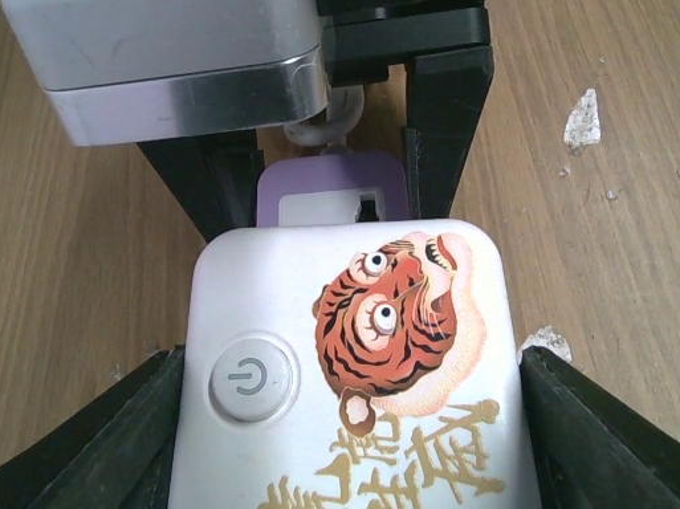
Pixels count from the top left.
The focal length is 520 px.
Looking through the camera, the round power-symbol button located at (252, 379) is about 0.082 m away.
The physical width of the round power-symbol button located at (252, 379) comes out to 0.013 m.
